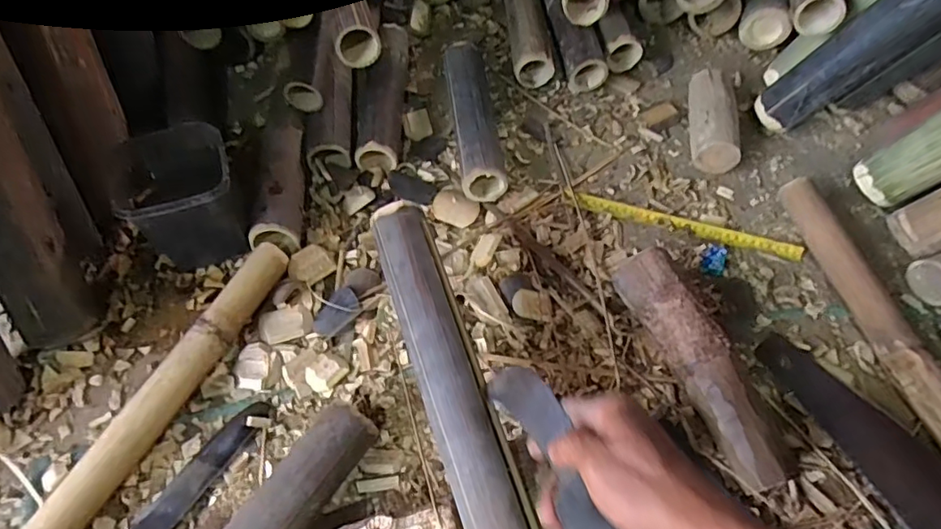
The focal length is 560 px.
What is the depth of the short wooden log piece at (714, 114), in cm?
77.6
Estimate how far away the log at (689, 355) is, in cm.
56.5
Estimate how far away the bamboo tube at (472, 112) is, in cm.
76.8
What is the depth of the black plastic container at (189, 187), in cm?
62.6
